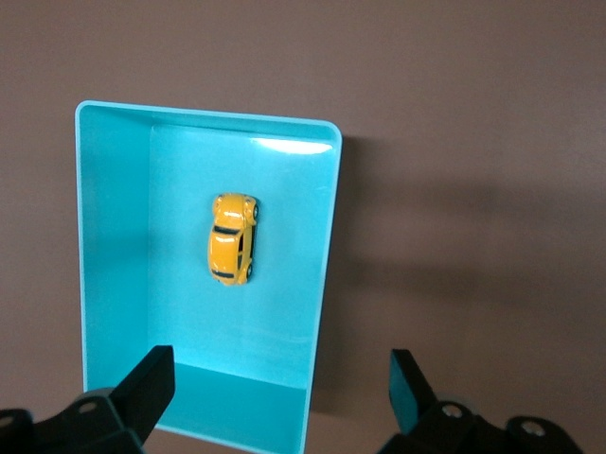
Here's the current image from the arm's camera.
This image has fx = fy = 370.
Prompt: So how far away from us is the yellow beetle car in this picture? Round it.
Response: 39 cm

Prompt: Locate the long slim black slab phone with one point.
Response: The camera can't see the long slim black slab phone from here.

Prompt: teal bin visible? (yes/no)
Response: yes

